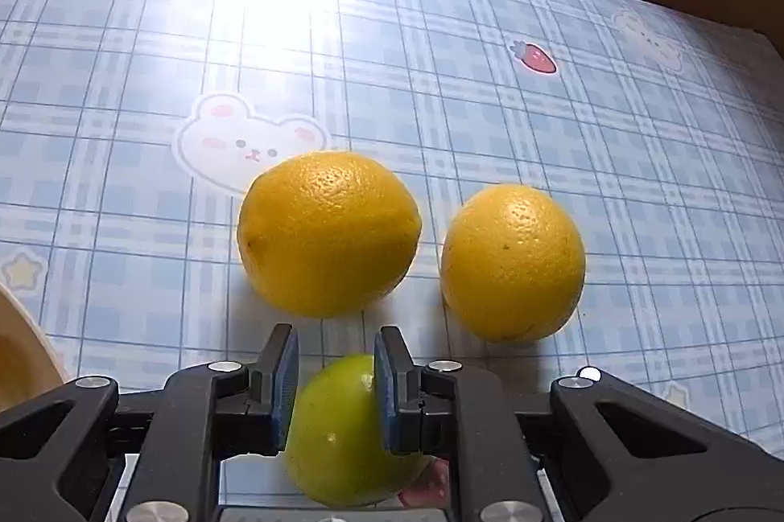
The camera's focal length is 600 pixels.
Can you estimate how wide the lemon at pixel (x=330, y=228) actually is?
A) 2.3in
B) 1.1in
A

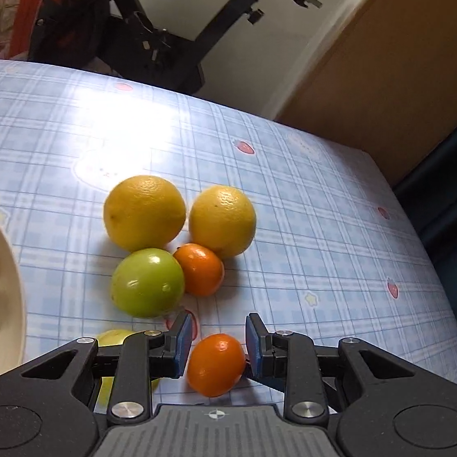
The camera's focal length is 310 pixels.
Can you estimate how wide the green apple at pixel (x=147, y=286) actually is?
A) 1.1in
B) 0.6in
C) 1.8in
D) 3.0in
C

